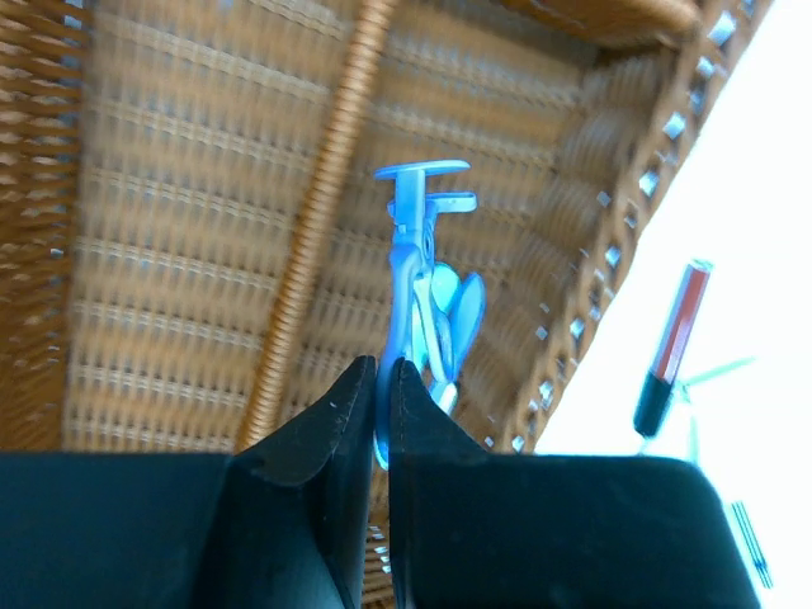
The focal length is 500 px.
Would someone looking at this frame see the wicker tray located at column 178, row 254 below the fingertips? no
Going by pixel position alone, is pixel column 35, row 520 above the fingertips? no
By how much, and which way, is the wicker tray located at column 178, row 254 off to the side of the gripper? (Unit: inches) left 3.2 inches
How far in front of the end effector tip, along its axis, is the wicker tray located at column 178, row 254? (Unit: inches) 2.2 inches
